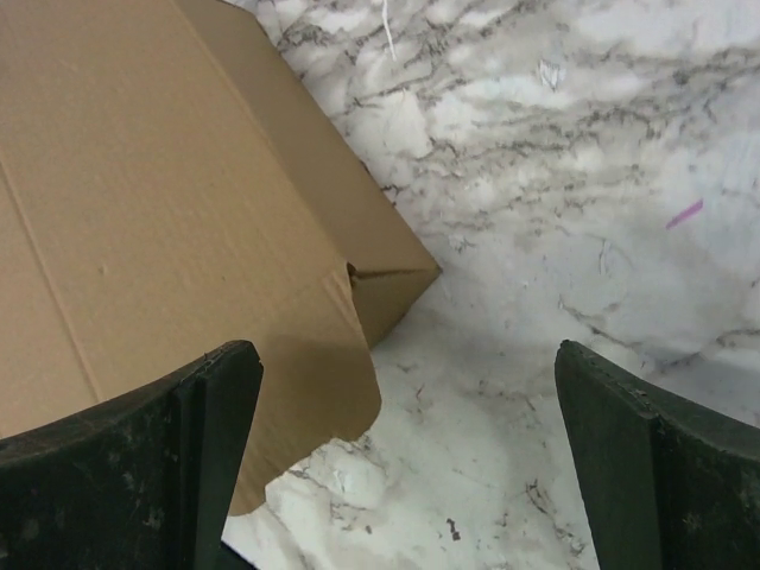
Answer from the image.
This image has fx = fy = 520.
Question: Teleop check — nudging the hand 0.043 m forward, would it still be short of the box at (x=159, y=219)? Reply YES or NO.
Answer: YES.

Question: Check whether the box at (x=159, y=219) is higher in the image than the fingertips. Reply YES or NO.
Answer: YES.

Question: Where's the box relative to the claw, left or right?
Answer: Left.

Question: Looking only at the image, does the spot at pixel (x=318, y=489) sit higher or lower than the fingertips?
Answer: Lower.

